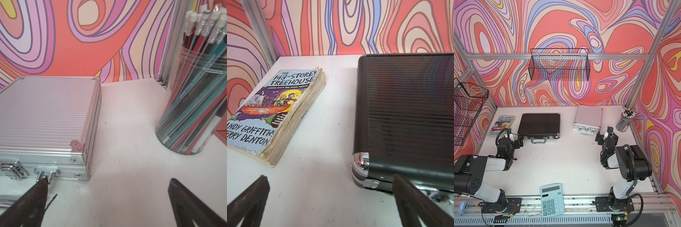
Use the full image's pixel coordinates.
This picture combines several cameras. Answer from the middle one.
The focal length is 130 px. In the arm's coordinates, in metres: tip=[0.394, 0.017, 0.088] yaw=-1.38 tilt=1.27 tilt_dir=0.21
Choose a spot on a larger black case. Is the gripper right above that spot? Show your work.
Larger black case: at (431, 107)
Going straight down, the gripper lands at: (333, 207)
Gap right in the picture ≈ 0.119 m
Gap up in the picture ≈ 0.075 m
Picture right, in the arm's axes = (cos(yaw), sin(yaw)) = (cos(-1.38), sin(-1.38)) = (0.190, -0.982)
Picture up, in the arm's axes = (-sin(yaw), cos(yaw)) = (0.982, 0.190)
Move = gap right × picture right + gap up × picture up = 0.119 × (0.190, -0.982) + 0.075 × (0.982, 0.190) = (0.096, -0.103) m
Target = tip + move = (0.394, 0.017) + (0.096, -0.103) = (0.490, -0.086) m
Length of the move = √(0.096² + (-0.103)²) = 0.141 m
Lined up (within 0.02 m)? 0.141 ≥ 0.02, so no
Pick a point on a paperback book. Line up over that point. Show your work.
Paperback book: at (271, 110)
Going straight down, the gripper lands at: (333, 207)
Gap right in the picture ≈ -0.103 m
Gap up in the picture ≈ 0.130 m
Picture right, in the arm's axes = (cos(yaw), sin(yaw)) = (cos(-1.38), sin(-1.38)) = (0.190, -0.982)
Picture up, in the arm's axes = (-sin(yaw), cos(yaw)) = (0.982, 0.190)
Move = gap right × picture right + gap up × picture up = -0.103 × (0.190, -0.982) + 0.130 × (0.982, 0.190) = (0.108, 0.126) m
Target = tip + move = (0.394, 0.017) + (0.108, 0.126) = (0.502, 0.143) m
Length of the move = √(0.108² + 0.126²) = 0.166 m
Lined up to begin with (within 0.02 m)? 0.166 ≥ 0.02, so no
